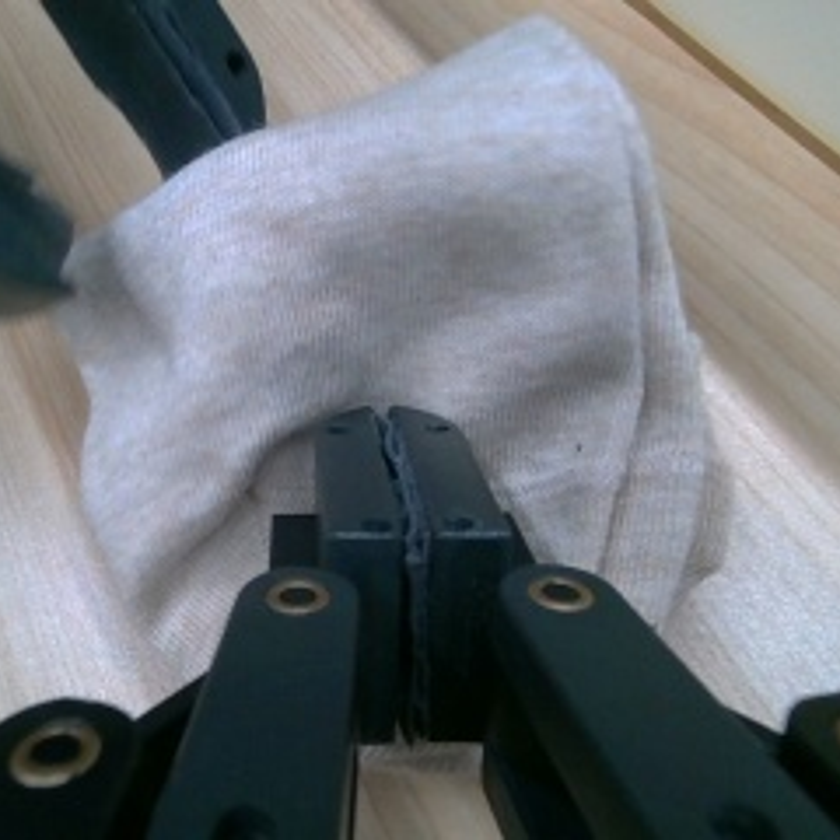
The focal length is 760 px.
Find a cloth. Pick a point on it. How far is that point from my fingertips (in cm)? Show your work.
Where the fingertips would meet: at (377, 464), depth ≈ 11.2 cm
Cloth: at (404, 253), depth ≈ 8.1 cm
Forward = object depth - fingertip depth = 8.1 - 11.2 = -3.1 cm
Right of the fingertips ≈ 0.0 cm
Down from the fingertips ≈ -2.4 cm
Total distance = √(forward² + right² + down²) = √((-3.1)² + 0.0² + (-2.4)²) = 3.9 cm
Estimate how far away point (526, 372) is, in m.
0.085
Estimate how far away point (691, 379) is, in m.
0.084
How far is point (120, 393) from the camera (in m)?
0.096
